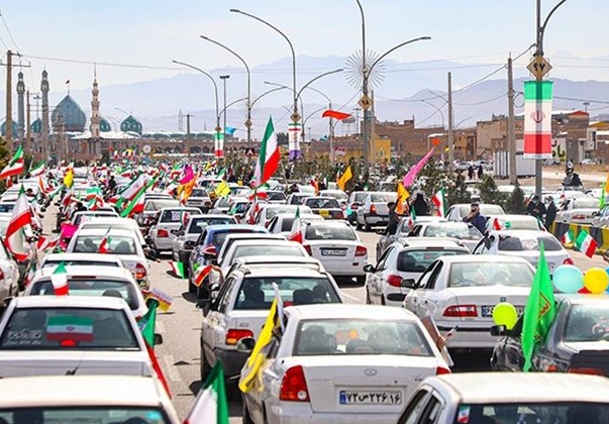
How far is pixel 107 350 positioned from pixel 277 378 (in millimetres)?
1452

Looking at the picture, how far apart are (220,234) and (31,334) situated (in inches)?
668

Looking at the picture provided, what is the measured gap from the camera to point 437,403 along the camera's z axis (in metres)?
7.63

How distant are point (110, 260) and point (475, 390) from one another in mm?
11842

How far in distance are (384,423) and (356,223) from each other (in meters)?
47.7

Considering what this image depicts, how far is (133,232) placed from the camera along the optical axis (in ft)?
84.8

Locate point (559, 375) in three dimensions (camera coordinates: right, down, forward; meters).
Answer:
(1.35, 0.87, 7.97)

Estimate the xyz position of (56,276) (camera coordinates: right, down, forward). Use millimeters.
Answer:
(-2543, 656, 15346)

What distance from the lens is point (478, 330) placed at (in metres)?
17.1

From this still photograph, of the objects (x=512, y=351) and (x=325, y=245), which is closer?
(x=512, y=351)

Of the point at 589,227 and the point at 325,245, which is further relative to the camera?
the point at 589,227

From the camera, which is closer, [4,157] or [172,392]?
[172,392]

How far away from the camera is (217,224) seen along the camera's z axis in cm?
3215

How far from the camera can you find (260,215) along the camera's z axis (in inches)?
1497

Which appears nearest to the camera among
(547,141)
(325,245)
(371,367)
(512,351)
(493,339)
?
(371,367)

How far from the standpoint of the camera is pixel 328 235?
3128 cm

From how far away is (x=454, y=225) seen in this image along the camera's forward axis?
1223 inches

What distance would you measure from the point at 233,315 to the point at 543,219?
2957 centimetres

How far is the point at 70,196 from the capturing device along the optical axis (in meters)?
52.3

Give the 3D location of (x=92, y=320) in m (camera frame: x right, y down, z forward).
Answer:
(-1.75, 0.90, 12.37)

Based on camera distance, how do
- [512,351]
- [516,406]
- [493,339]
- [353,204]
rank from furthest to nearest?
1. [353,204]
2. [493,339]
3. [512,351]
4. [516,406]

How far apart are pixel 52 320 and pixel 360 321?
254cm

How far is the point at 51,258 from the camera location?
733 inches
